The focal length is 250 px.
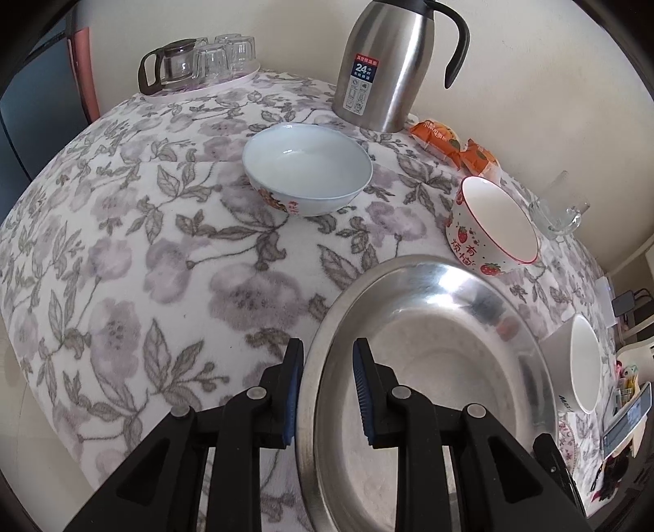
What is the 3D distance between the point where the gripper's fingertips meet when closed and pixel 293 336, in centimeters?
5.5

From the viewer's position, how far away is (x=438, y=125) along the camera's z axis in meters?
0.304

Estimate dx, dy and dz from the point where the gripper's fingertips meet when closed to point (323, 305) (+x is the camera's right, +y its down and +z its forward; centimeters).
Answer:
(-0.1, -1.6, 6.4)

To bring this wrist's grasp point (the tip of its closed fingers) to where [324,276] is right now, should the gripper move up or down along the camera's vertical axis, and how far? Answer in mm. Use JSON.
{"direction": "up", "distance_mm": 39}

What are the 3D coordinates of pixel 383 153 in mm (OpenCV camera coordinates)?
(74, -164, 286)

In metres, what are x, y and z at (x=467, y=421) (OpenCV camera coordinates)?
(0.046, 0.046, 0.063)

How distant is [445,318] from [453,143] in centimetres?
28.8

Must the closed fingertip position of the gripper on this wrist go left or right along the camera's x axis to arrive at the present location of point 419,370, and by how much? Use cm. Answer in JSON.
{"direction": "right", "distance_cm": 6.6}

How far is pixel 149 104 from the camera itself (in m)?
0.304

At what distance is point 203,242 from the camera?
0.199m

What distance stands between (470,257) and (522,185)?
356 mm

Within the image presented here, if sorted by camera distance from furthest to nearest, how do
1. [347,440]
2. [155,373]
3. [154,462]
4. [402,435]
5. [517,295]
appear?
[517,295] → [155,373] → [347,440] → [402,435] → [154,462]

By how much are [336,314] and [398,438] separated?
0.069 meters

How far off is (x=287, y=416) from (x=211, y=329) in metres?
0.120

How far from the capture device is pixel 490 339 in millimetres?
180

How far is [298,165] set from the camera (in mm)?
226

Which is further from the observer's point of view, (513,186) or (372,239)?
(513,186)

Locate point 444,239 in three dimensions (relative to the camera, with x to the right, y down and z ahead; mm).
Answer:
(131, -46, 251)

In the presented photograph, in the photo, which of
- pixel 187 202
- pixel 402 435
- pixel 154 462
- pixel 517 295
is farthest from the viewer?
pixel 517 295

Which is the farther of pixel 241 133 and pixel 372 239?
pixel 241 133

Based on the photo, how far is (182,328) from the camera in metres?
0.165

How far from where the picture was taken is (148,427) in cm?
12.6

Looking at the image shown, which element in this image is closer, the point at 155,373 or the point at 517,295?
the point at 155,373

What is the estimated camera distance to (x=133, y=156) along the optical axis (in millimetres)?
234

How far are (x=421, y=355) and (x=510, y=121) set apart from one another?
500mm

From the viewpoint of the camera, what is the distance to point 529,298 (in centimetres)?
24.2

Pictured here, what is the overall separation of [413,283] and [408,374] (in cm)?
6.4
